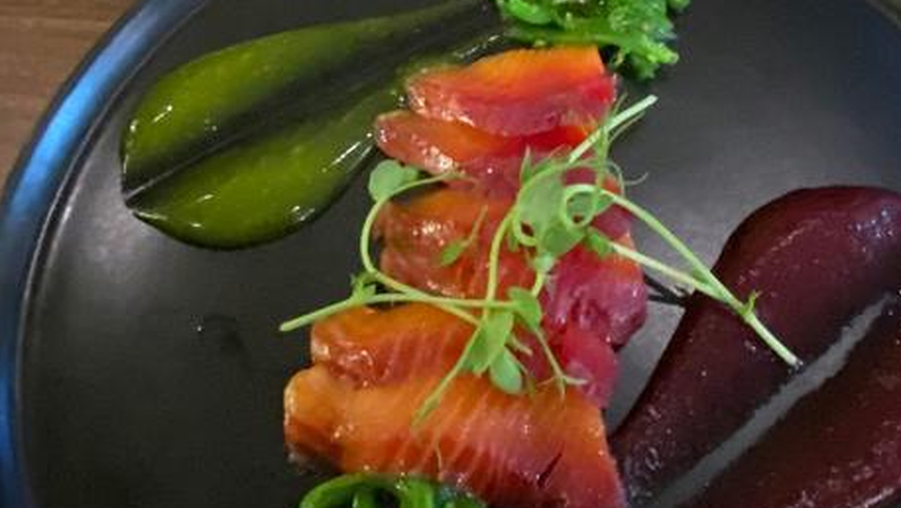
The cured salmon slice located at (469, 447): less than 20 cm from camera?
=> no
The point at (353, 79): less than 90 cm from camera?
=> yes
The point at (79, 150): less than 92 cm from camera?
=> yes
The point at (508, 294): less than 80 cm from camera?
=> yes
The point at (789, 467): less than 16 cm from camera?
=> no
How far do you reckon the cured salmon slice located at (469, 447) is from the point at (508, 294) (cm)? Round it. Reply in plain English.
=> Taking depth into account, the cured salmon slice located at (469, 447) and the point at (508, 294) are 4 cm apart.
